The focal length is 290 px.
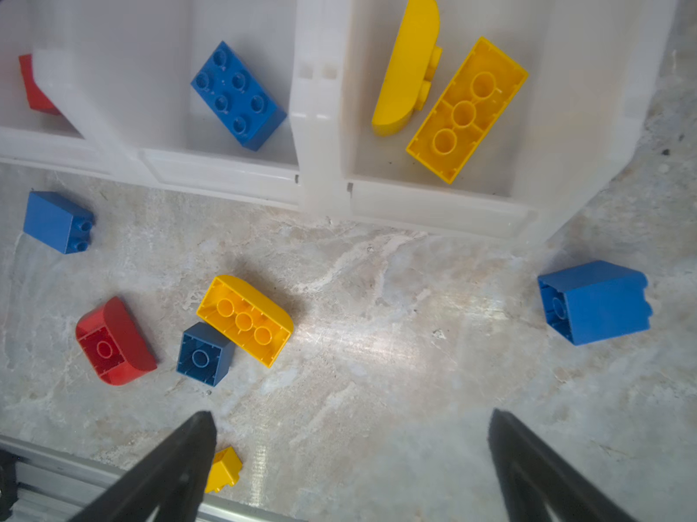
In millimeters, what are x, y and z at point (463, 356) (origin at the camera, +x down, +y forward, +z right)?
(64, 207, 83)

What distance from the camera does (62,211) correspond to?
0.223 m

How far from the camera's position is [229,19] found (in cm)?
19.1

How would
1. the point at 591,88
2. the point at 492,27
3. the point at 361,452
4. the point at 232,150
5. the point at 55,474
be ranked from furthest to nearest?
the point at 55,474 > the point at 361,452 > the point at 232,150 > the point at 492,27 > the point at 591,88

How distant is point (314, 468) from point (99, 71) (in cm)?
28.1

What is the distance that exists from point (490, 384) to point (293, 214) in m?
0.182

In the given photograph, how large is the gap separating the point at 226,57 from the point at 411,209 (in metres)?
0.137

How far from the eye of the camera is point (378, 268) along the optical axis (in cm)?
20.7

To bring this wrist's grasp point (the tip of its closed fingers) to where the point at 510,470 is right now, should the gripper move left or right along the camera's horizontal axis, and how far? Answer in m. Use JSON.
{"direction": "right", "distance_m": 0.042}

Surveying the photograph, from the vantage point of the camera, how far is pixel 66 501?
11.78 inches

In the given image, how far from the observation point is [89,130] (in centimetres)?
15.6

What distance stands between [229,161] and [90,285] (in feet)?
0.599

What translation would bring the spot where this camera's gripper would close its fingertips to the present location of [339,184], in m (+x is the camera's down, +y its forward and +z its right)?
(-0.087, 0.055, -0.009)

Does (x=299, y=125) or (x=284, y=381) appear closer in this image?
(x=299, y=125)

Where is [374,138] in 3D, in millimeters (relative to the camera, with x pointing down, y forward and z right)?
(-74, 188, 17)

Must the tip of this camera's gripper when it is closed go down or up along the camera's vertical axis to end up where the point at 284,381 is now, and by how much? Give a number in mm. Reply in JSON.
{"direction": "down", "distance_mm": 38}

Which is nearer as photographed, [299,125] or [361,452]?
[299,125]

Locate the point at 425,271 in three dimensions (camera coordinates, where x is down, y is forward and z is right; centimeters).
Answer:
(0.7, 20.2, 5.4)

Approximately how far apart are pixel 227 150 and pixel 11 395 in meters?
0.308

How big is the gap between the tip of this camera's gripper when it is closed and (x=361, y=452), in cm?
16.8

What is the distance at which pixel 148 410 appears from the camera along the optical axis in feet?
0.860

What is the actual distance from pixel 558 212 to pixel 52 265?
363 mm

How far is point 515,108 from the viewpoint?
0.173 m

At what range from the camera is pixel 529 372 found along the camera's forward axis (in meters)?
0.201

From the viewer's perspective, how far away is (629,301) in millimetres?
154

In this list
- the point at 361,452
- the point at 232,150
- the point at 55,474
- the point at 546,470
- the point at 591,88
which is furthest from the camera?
the point at 55,474

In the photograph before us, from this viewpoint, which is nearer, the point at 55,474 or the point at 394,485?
the point at 394,485
